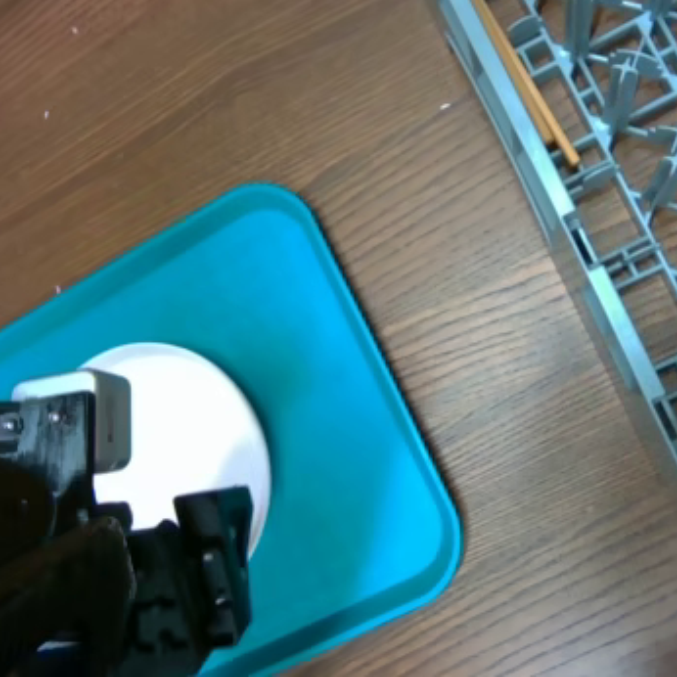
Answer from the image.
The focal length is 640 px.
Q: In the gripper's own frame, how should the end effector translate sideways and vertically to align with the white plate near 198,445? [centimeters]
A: 16.6 centimetres to the left / 19.3 centimetres down
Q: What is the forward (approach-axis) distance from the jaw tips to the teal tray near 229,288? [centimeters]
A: 34.8 centimetres
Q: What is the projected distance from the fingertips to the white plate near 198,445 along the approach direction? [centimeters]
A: 29.7 centimetres
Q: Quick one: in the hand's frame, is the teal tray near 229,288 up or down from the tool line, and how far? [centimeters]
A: 9.4 centimetres down
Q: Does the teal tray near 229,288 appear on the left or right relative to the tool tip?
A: Left
